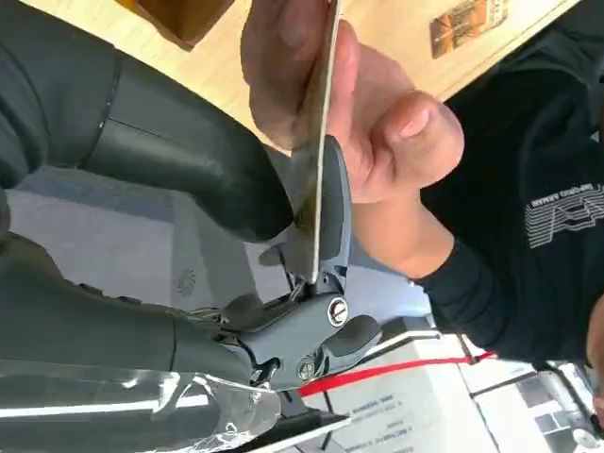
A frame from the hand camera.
When you look at this picture and think about how far things are from the camera, which would you say is nearer, the spot at [180, 298] or the spot at [572, 295]?
[a] the spot at [572, 295] [b] the spot at [180, 298]
Answer: a
What's the distance from my viewpoint to the spot at [94, 24]?
[a] 43.8 cm [b] 22.3 cm [c] 31.3 cm
Answer: c
closer one? the spot at [72, 190] / the spot at [550, 337]
[a] the spot at [550, 337] [b] the spot at [72, 190]
Answer: a
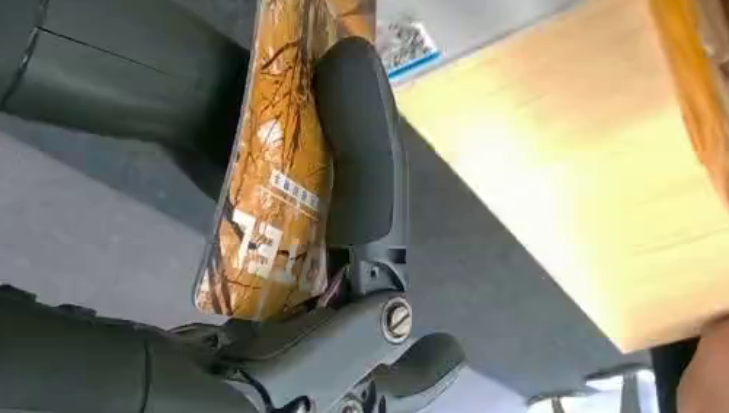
When you look at this picture and think about how far things are from the camera, which would you say is nearer, the spot at [629, 247] or the spot at [95, 243]?
[a] the spot at [95, 243] [b] the spot at [629, 247]
Answer: b
What's the distance from my viewpoint to the spot at [473, 165]?
[a] 32.1 cm [b] 17.8 cm
Answer: a
closer one? the spot at [165, 314] / the spot at [590, 197]
[a] the spot at [590, 197] [b] the spot at [165, 314]
Answer: a
